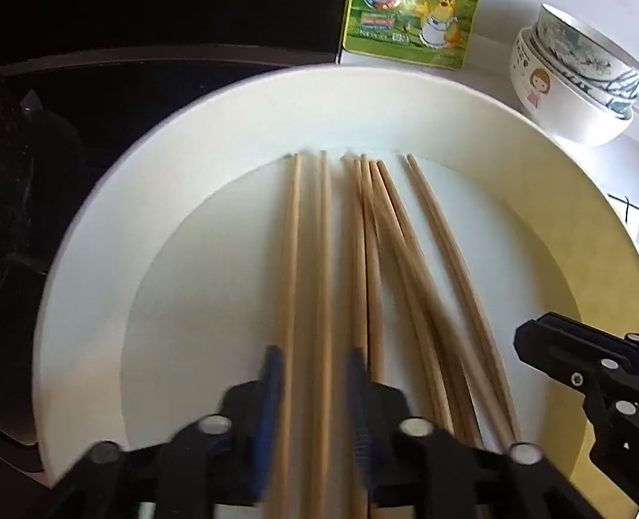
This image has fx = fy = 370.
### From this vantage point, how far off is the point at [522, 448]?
I'd estimate 2.6 inches.

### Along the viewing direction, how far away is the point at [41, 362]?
Its depth is about 3.7 inches.

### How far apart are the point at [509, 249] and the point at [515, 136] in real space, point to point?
The distance is about 2.7 inches.

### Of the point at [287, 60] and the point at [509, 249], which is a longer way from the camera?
My answer is the point at [287, 60].

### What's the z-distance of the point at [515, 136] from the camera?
Estimated at 7.2 inches.

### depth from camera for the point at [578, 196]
It's 6.8 inches away.

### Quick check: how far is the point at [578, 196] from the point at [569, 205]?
Just about 0.3 inches.

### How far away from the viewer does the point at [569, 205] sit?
Approximately 7.1 inches.

